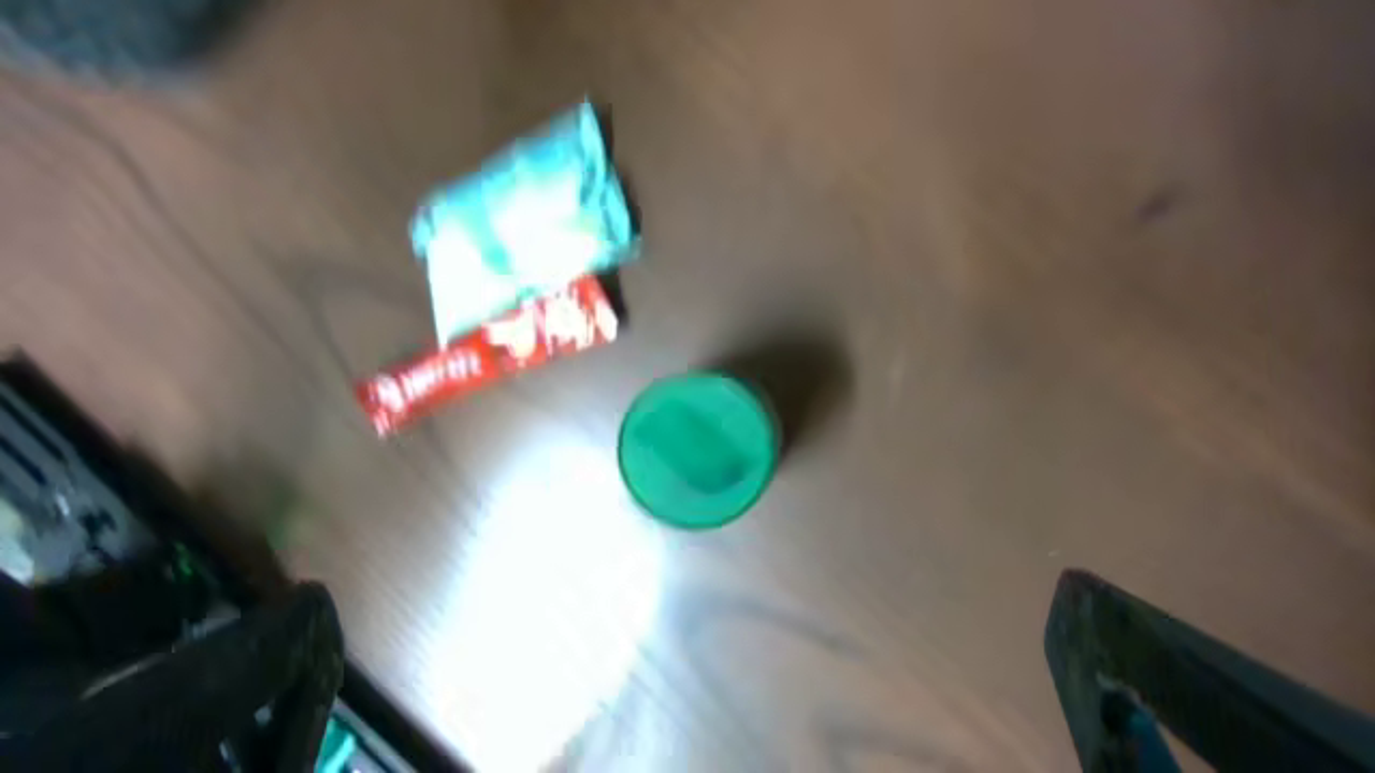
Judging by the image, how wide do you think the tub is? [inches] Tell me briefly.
Somewhere near 2.6 inches.

